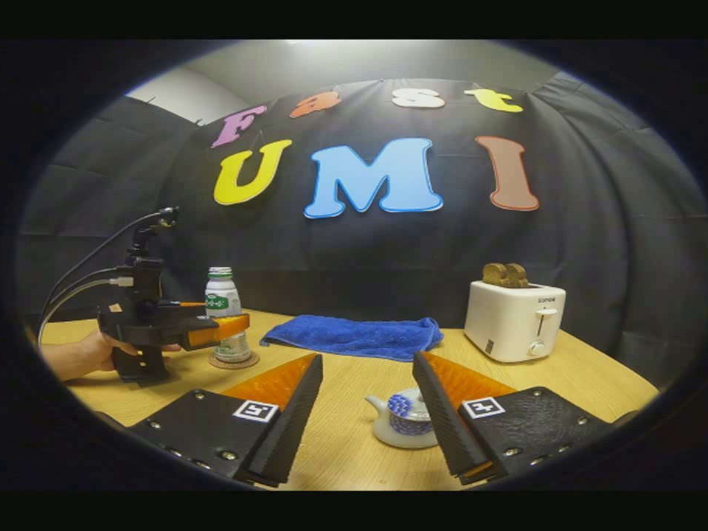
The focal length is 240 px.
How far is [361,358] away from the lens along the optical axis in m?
0.39

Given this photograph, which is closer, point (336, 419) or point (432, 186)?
point (336, 419)

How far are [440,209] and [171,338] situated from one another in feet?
1.99

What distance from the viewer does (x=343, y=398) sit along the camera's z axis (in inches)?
10.20

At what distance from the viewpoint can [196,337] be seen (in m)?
0.22

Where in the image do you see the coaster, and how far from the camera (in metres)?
[234, 361], 0.318 metres

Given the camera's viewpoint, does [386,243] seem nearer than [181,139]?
Yes

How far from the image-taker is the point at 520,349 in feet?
0.94

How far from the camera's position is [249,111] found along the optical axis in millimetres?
789

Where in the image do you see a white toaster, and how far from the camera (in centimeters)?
(515, 321), 29.3 centimeters

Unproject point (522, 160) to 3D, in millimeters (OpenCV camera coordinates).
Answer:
(479, -344, 468)

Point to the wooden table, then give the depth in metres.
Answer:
(349,442), 0.168 metres

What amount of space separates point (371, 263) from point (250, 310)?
45.5cm

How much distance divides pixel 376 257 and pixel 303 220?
244 mm

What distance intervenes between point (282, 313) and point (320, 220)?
34.3 cm

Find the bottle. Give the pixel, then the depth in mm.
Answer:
[221, 289], 300 mm

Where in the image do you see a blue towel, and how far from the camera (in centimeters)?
(358, 335), 45.6 centimeters

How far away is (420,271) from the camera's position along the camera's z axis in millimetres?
565

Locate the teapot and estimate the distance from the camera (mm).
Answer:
(411, 421), 138 mm

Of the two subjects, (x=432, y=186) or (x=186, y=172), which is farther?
(x=186, y=172)

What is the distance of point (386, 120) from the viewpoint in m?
0.60

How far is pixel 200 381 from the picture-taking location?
0.817ft

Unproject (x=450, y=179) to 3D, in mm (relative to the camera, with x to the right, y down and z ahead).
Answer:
(250, -255, 533)
